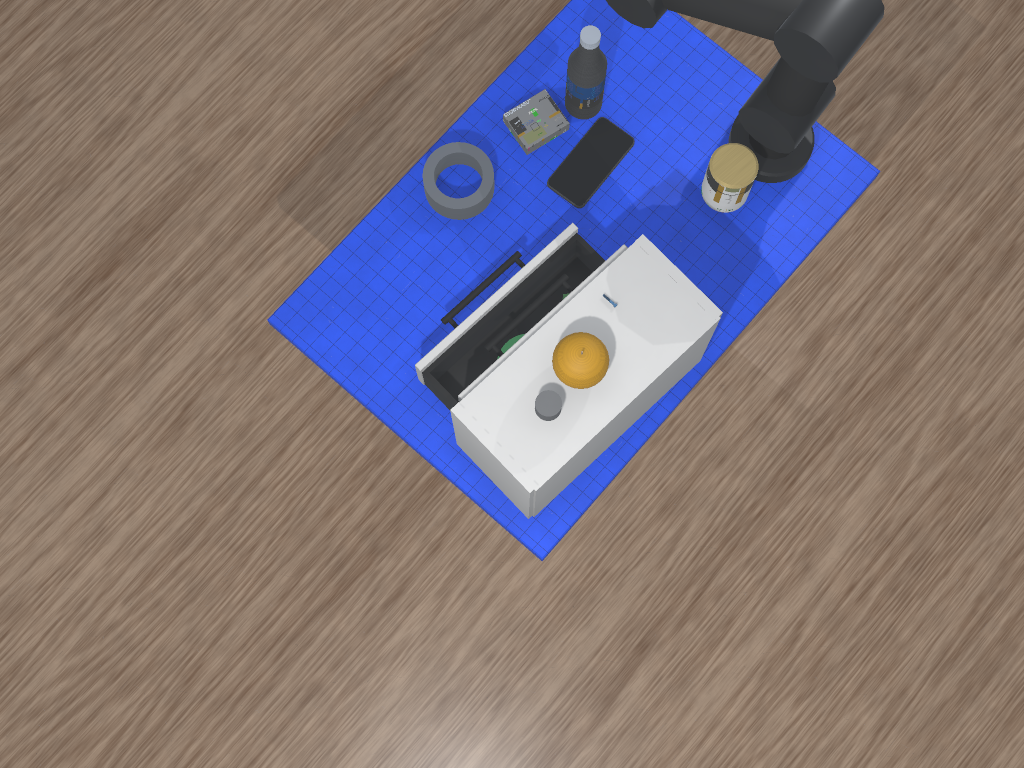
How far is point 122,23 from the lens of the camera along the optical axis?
10.815 feet

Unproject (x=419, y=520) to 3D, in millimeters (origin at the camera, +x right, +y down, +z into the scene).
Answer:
(-190, 280, 3028)

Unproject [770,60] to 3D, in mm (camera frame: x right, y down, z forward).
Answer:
(572, -716, 3271)

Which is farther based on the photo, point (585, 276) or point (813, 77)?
point (585, 276)

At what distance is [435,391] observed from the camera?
2207mm

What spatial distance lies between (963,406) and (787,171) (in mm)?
1005

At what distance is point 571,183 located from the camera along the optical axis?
91.72 inches

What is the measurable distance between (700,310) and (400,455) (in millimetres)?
1156

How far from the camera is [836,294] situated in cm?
314.1

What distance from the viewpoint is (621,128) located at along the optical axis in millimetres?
2361

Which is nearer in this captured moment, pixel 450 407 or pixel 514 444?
pixel 514 444

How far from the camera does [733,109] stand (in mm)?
2368

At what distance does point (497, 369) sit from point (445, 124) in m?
1.335

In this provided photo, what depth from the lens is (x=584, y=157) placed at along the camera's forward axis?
7.677 feet

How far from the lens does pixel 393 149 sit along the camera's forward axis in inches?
126.88

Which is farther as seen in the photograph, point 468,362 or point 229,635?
point 229,635

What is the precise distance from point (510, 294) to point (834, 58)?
1.928 feet

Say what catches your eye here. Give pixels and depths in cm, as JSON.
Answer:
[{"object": "bottle", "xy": [586, 76], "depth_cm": 222.1}]
